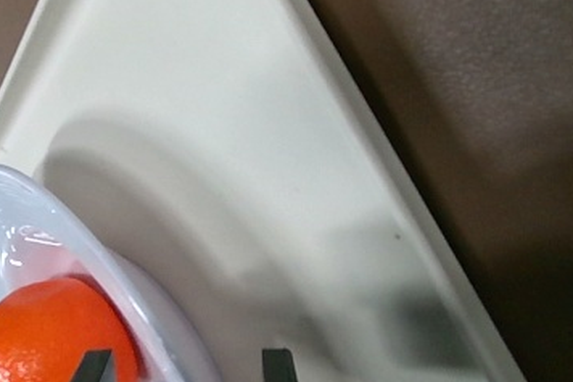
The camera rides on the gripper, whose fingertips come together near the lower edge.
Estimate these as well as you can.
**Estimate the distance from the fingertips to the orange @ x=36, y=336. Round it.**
around 12 centimeters

